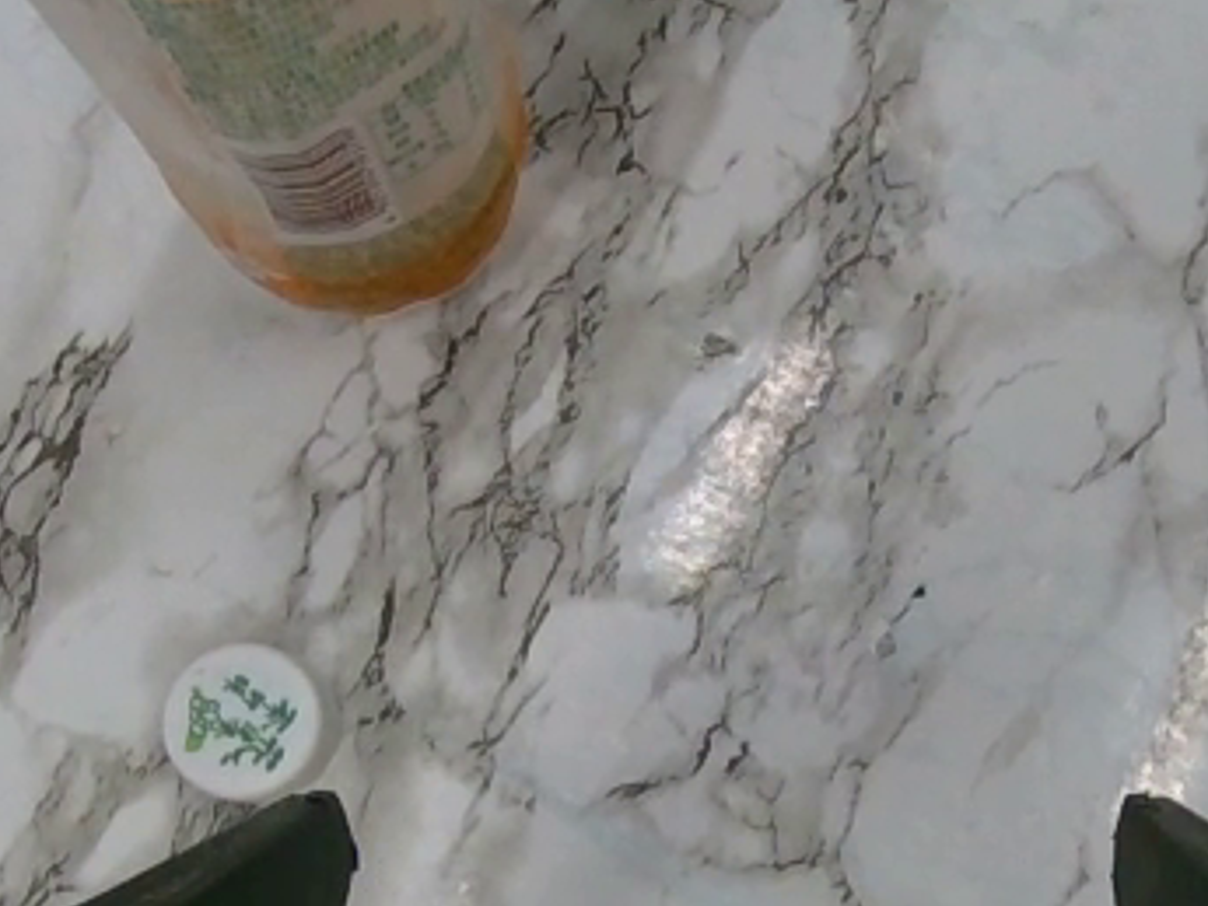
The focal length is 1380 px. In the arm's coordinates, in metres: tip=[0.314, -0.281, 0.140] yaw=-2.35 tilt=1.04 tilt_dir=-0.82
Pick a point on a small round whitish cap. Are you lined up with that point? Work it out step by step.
Small round whitish cap: at (243, 722)
Going straight down, the gripper lands at: (713, 853)
Offset right in the picture ≈ -0.087 m
Offset up in the picture ≈ 0.024 m
Picture right, in the arm's axes = (cos(yaw), sin(yaw)) = (cos(-2.35), sin(-2.35)) = (-0.703, -0.711)
Picture up, in the arm's axes = (-sin(yaw), cos(yaw)) = (0.711, -0.703)
Move = offset right · picture right + offset up · picture up = -0.087 · (-0.703, -0.711) + 0.024 · (0.711, -0.703) = (0.078, 0.045) m
Goal = tip + move = (0.314, -0.281) + (0.078, 0.045) = (0.392, -0.236) m
Distance to move = √(0.078² + 0.045²) = 0.090 m
Lined up (within 0.02 m)? 0.090 ≥ 0.02, so no
